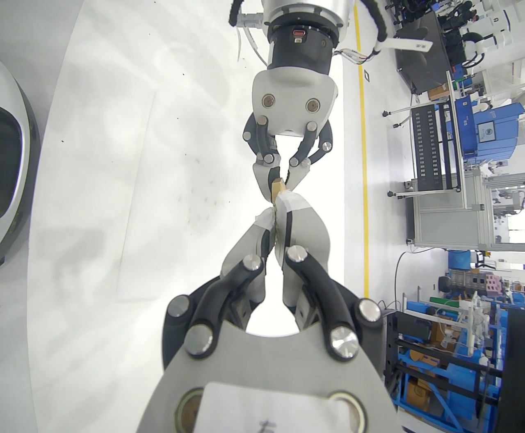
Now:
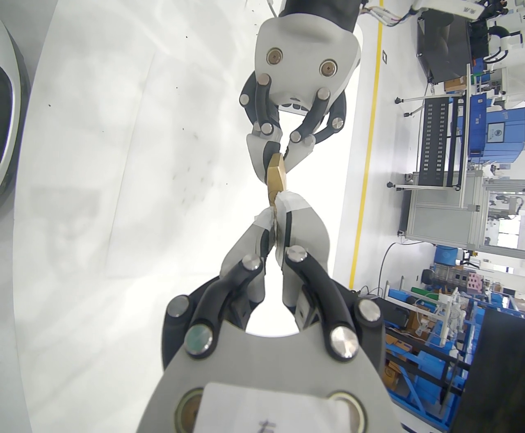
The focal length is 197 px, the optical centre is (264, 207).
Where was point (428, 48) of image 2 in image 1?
[407, 62]
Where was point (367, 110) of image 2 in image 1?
[357, 125]
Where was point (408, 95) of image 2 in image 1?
[394, 108]
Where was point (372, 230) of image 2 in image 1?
[379, 240]
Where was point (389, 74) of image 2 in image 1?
[373, 90]
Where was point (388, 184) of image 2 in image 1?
[388, 193]
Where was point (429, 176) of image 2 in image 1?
[428, 181]
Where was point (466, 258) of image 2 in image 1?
[481, 260]
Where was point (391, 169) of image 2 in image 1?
[389, 179]
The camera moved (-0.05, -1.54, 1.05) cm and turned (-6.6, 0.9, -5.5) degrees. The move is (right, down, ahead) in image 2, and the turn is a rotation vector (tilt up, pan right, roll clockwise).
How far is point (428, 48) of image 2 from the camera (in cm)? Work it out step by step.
In image 1: (407, 62)
Lens distortion: too large to triangulate
Depth ≈ 289.4 cm
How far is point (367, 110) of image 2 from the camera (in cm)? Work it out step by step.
In image 1: (357, 125)
Lens distortion: small
With the camera's turn undone = (357, 125) rotated by (6.6, -0.9, 5.5) degrees = (367, 108)
Disparity in y = 108 - 110 = -2 px, too small to triangulate
Depth ≈ 199.9 cm
